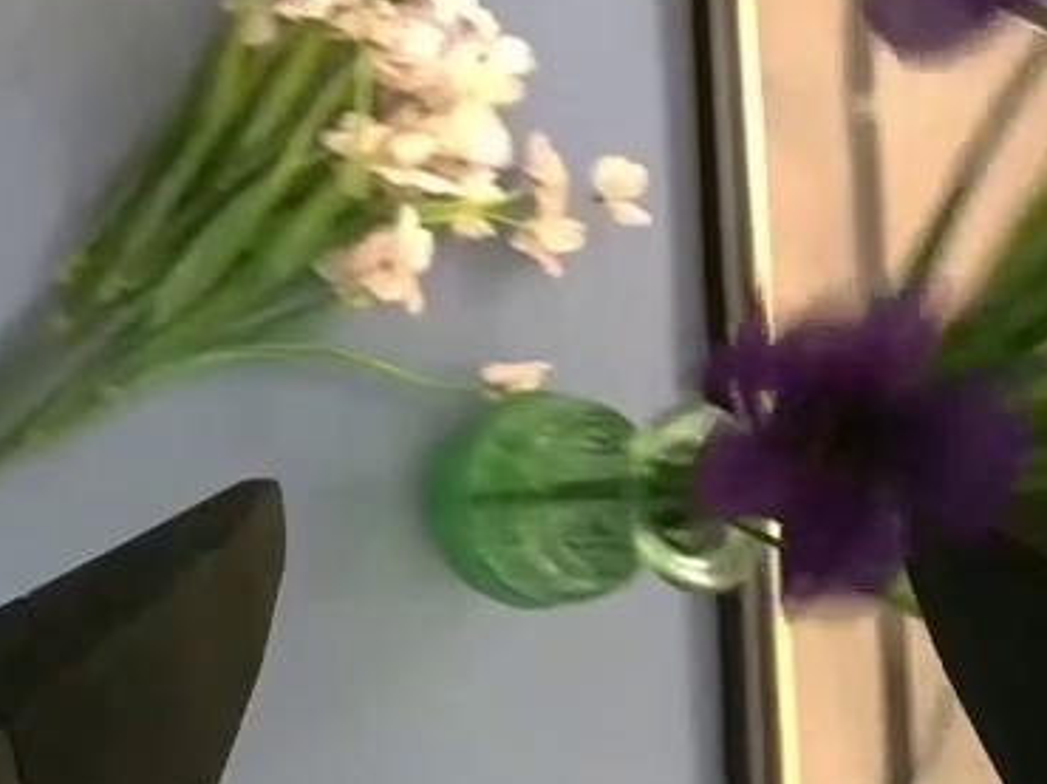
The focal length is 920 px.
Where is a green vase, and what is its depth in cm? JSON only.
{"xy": [539, 550], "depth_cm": 28.1}
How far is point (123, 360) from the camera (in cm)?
28.8
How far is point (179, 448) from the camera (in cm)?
30.5
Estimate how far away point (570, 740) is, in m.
0.361
